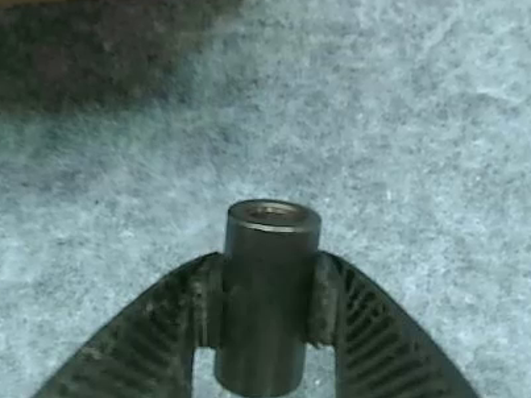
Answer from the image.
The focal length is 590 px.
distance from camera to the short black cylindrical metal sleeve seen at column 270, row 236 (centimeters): 11.0
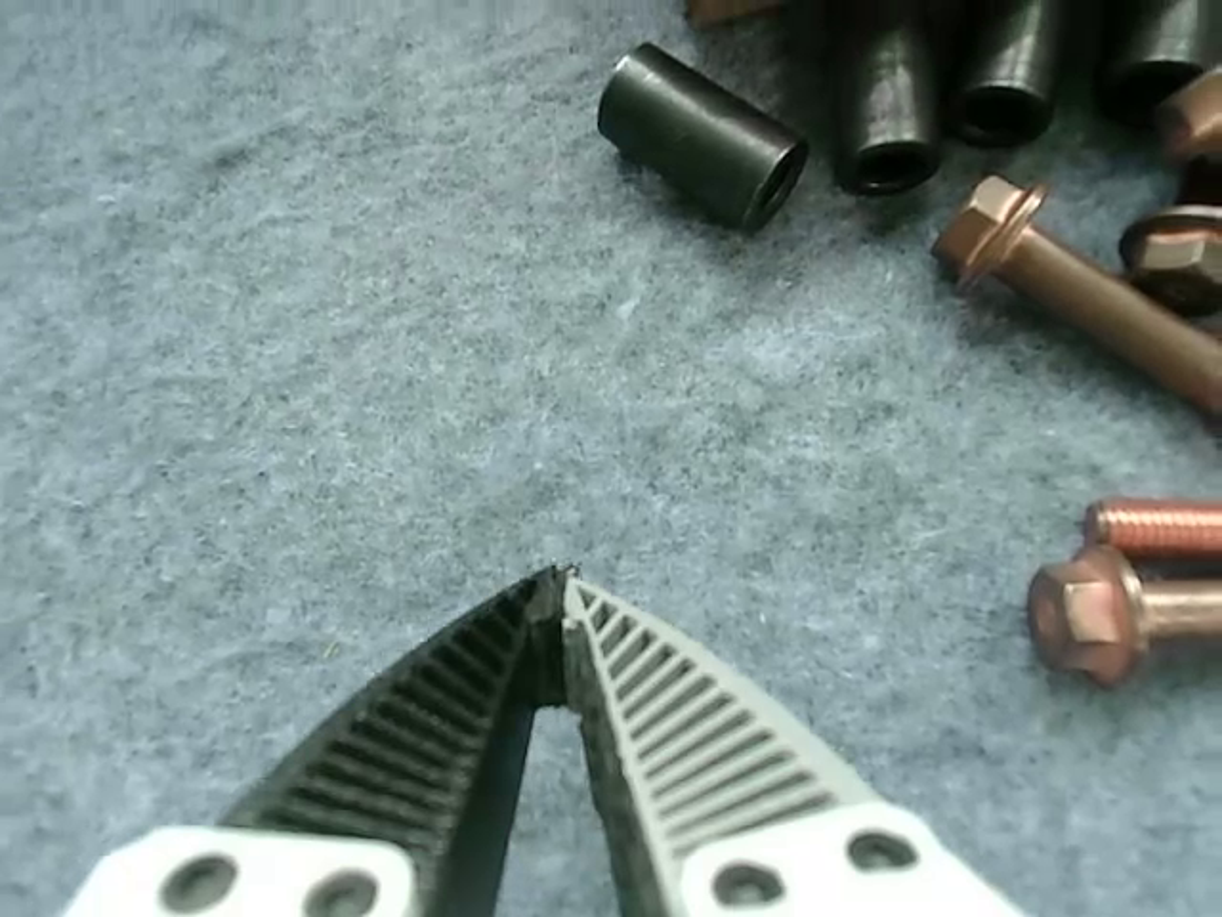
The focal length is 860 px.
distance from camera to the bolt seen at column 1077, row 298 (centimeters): 13.6
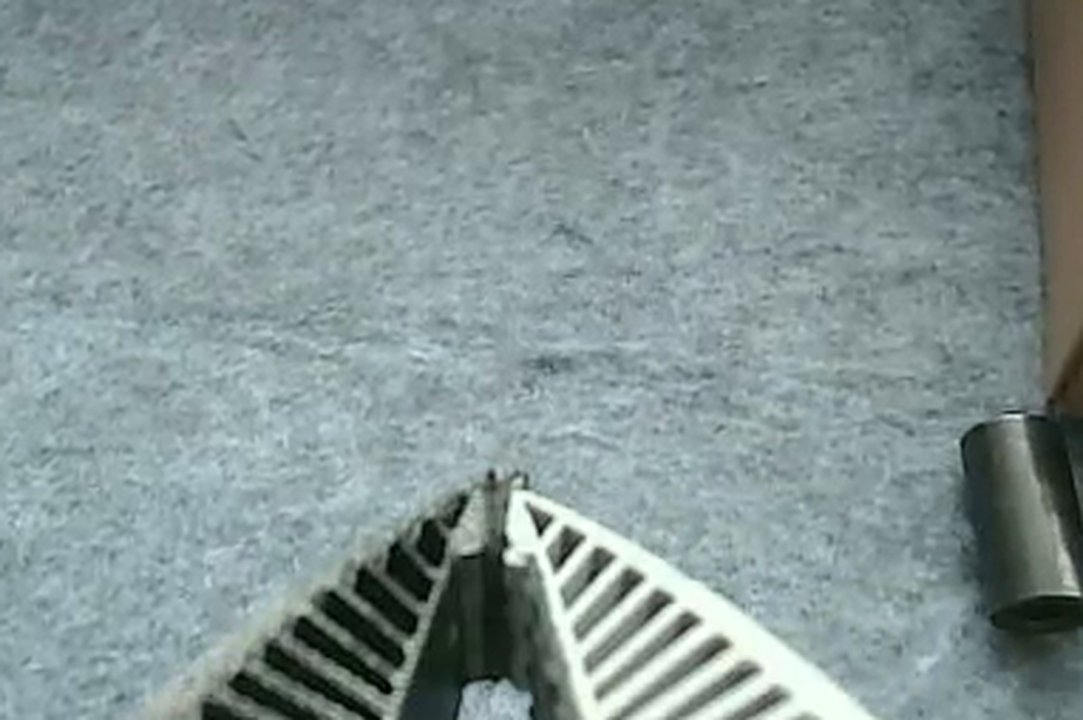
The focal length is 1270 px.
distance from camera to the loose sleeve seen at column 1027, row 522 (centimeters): 21.3
